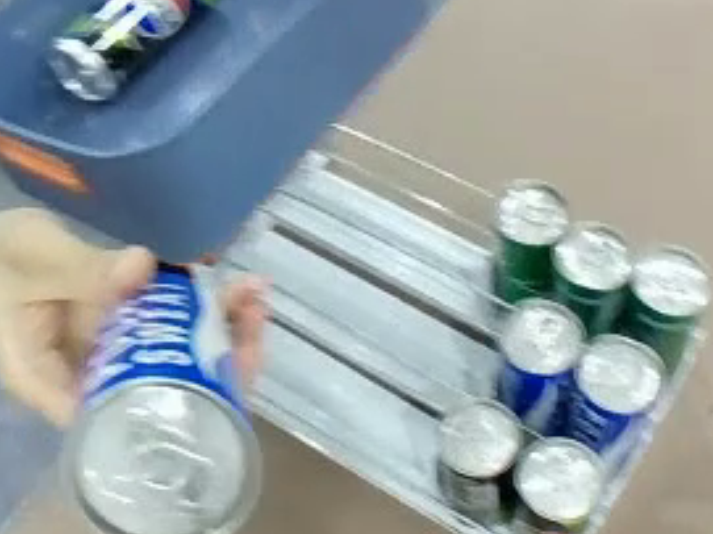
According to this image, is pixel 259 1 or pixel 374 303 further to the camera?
pixel 374 303

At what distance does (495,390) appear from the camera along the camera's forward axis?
70.5cm

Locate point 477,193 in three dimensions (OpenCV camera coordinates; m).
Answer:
(0.104, -0.064, 0.809)

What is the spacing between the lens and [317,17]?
49.3 cm

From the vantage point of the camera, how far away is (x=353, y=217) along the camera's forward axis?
31.64 inches

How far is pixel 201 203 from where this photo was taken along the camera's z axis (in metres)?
0.483

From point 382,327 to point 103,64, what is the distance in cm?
30.8

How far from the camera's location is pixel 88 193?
48.9 centimetres

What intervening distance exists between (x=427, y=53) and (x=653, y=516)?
48.4 centimetres

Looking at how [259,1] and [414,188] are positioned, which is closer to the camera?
[259,1]

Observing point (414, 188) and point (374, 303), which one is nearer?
point (374, 303)

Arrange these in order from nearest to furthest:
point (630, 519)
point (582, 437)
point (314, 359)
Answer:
point (582, 437) → point (630, 519) → point (314, 359)

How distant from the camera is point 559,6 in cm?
92.0

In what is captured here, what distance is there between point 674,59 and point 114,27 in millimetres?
550

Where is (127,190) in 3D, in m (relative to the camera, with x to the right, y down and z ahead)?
(-0.114, -0.039, 0.464)

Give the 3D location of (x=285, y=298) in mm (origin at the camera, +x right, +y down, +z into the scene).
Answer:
(-58, 25, 769)

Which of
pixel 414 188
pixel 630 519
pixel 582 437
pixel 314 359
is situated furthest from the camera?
pixel 414 188

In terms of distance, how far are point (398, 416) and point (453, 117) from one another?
0.979 ft

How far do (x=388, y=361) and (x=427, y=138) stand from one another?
0.226m

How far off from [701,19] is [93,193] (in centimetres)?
66.8

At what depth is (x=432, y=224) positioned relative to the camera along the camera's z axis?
2.598 feet

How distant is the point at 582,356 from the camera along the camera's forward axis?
566 millimetres

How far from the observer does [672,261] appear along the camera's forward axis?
1.946 feet
